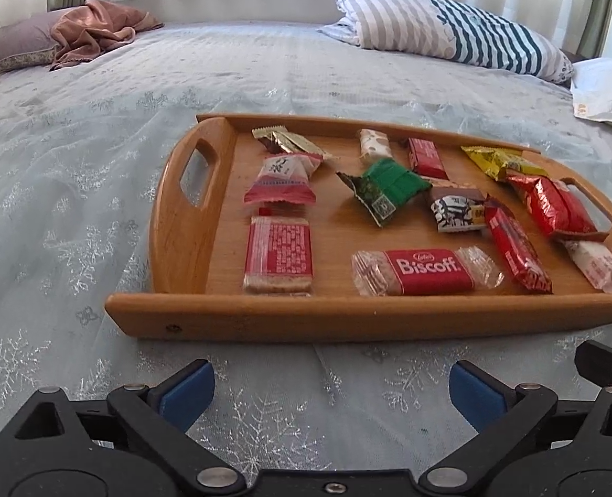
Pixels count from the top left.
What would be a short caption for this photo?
Wrapped snacks on a wooden tray

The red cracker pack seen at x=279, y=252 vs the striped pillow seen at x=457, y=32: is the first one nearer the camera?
Yes

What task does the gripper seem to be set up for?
It seems to be about to pick up or sort small wrapped snacks.

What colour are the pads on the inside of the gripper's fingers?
Blue

